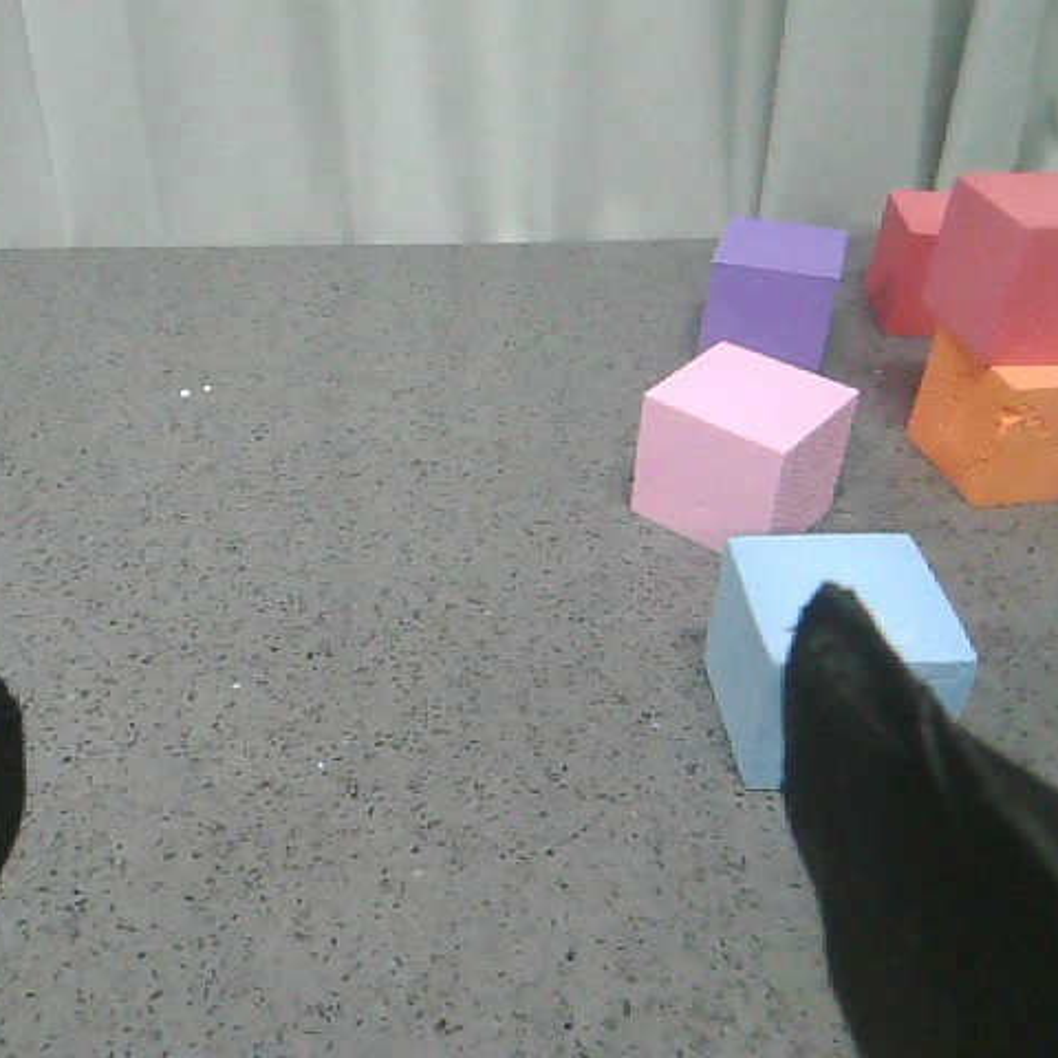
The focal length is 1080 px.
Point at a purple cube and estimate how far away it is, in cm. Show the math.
Position in the image: (776, 270)
Edge pixels: (709, 278), (833, 301)
Apparent size = sqrt((833 - 709)**2 + (301 - 278)**2) = 126 px
Real size ~ 5.9 cm
Depth = focal length * real size / apparent size = 1080 * 5.9 / 126 = 50.6 cm
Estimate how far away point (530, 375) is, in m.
0.564
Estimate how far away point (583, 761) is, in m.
0.360
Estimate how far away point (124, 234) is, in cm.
70.3
